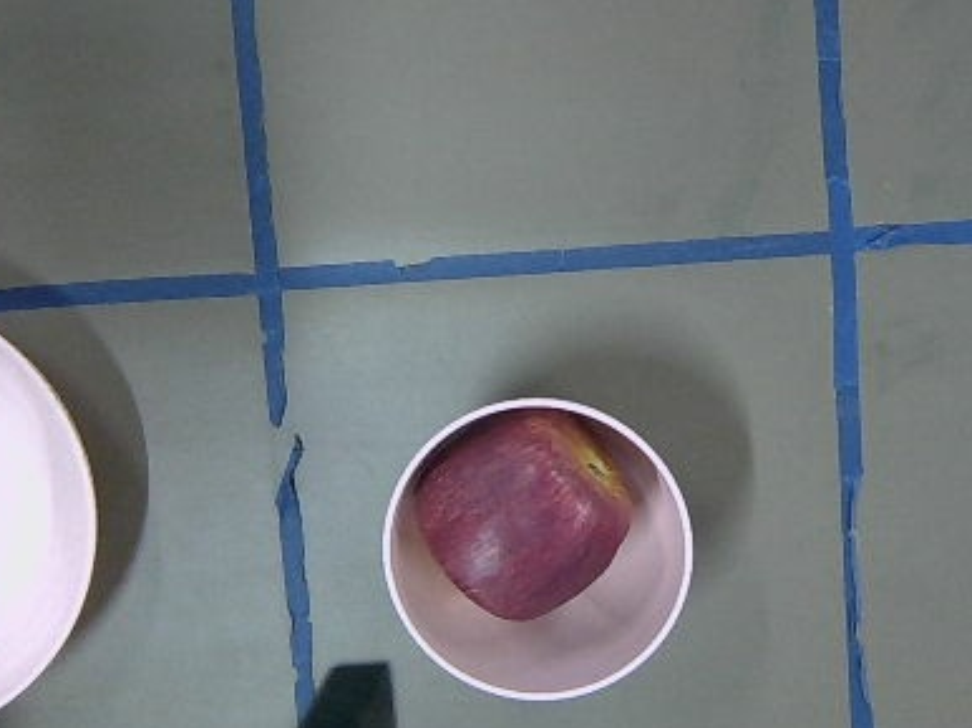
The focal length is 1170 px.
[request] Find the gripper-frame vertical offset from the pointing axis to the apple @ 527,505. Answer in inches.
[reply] Down 2.7 in.
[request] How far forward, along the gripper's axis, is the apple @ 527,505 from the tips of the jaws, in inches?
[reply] 11.7 in.
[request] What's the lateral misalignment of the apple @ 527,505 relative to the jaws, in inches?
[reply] Left 2.6 in.
